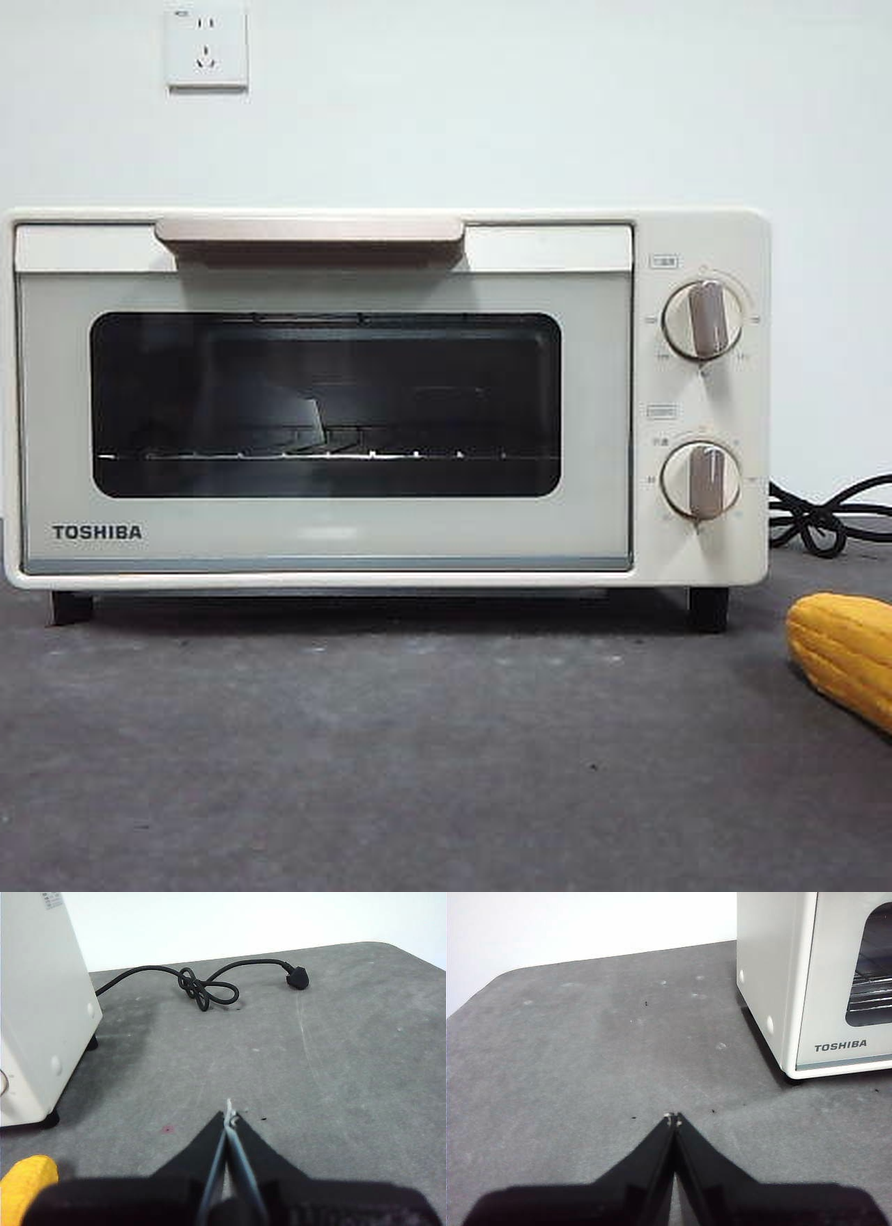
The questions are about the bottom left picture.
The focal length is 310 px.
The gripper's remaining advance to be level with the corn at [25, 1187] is fifty-one millimetres.
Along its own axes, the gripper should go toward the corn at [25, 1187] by one hundred thirty-seven millimetres to the left and eighty-seven millimetres down.
